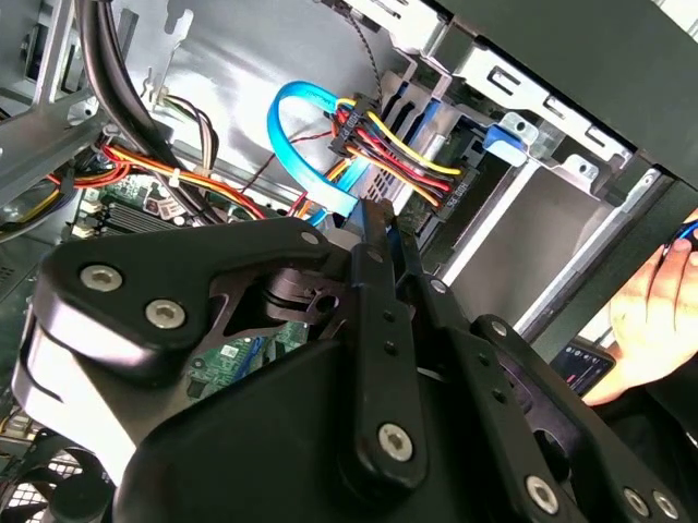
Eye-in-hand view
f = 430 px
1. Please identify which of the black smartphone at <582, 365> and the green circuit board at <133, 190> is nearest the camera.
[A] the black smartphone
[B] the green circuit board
B
